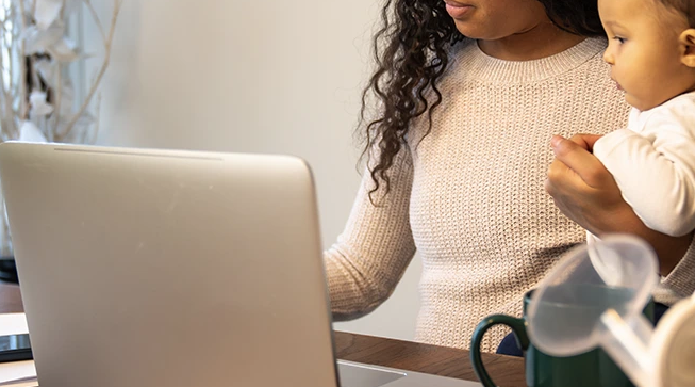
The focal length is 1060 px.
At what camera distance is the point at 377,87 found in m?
1.64

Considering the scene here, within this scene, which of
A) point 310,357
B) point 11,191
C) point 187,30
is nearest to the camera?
point 310,357

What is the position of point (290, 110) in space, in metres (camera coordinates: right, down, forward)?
(-0.14, -0.20, 2.60)

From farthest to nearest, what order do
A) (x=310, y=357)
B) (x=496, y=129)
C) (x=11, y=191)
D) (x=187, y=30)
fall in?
(x=187, y=30)
(x=496, y=129)
(x=11, y=191)
(x=310, y=357)

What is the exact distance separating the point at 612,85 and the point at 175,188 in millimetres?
850

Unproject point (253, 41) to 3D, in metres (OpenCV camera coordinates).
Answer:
(-0.24, -0.38, 2.67)

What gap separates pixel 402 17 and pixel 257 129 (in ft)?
3.62

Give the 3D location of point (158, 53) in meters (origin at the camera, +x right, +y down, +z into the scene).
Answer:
(-0.53, -0.39, 2.94)

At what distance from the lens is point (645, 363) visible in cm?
51

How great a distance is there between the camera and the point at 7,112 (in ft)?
9.08

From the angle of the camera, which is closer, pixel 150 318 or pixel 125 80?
pixel 150 318

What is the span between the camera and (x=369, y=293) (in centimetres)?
157

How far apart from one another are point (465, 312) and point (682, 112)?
1.70 feet

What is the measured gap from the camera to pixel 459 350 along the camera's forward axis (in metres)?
1.15

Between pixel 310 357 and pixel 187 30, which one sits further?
pixel 187 30

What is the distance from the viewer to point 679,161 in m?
1.08

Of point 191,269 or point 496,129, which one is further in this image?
point 496,129

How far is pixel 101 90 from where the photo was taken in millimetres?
3111

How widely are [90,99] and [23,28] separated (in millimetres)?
288

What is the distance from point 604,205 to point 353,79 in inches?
51.4

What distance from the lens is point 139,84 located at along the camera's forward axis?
3.01m

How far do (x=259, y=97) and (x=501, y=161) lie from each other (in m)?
1.27

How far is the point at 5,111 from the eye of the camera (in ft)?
9.07
